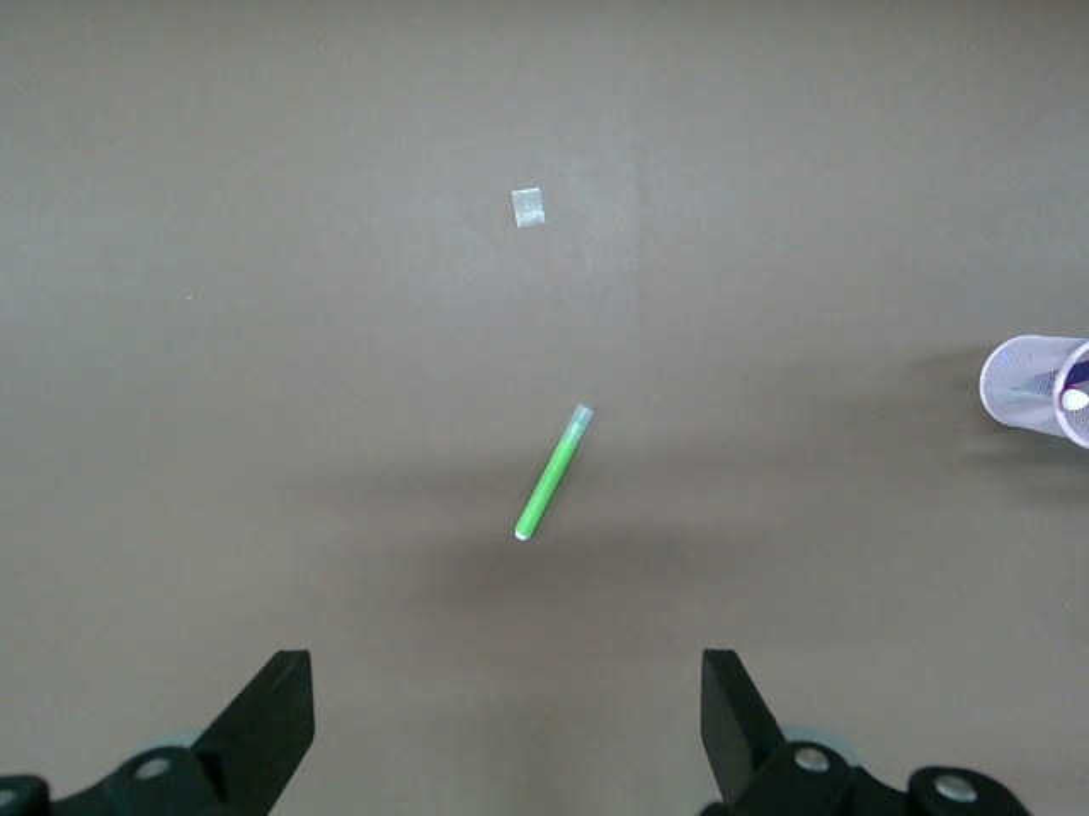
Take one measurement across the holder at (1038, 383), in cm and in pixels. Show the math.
Real size: about 7.9 cm
Opposite edges: (1033, 335), (1033, 430)
Apparent size = 430 - 335 = 95 px
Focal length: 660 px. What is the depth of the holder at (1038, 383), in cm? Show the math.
Depth = focal length * real size / apparent size = 660 * 7.9 / 95 = 54.9 cm
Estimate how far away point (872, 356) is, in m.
0.570
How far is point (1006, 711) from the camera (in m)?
0.619
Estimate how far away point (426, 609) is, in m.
0.607
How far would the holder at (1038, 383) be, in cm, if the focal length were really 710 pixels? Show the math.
Depth = focal length * real size / apparent size = 710 * 7.9 / 95 = 59.0 cm
